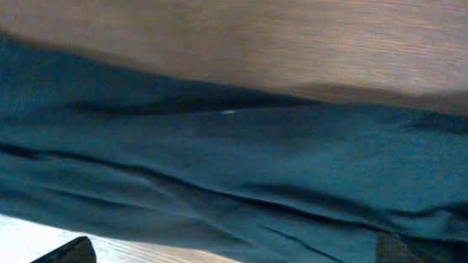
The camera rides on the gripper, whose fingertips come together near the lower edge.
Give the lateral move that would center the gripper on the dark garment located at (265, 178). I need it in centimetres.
2.4 cm right
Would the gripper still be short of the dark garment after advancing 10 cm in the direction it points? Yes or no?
no
